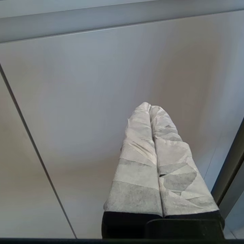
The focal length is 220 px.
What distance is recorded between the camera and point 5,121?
325 millimetres

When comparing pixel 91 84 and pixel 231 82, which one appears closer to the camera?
pixel 91 84

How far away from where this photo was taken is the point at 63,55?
295 mm

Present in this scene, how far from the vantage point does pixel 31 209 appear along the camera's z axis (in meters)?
0.478

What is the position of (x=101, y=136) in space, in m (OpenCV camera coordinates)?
(-0.040, 0.027, 0.419)

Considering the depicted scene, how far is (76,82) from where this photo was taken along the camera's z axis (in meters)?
0.327

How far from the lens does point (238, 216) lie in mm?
896

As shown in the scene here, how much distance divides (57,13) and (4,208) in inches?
15.14

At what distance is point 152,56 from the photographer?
1.140ft

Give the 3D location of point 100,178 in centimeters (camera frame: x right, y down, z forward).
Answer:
(-5.1, 12.6, 50.2)

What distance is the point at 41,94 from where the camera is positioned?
0.319m

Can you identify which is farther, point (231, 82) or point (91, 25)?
point (231, 82)

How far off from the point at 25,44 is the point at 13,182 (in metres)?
0.258

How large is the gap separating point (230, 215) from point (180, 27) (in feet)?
2.537

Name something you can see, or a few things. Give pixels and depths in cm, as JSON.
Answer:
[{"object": "cabinet door", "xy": [82, 101], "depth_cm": 35.3}]

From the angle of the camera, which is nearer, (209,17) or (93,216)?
(209,17)

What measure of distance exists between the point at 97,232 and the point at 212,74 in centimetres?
55.2

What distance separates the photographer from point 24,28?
26.3cm
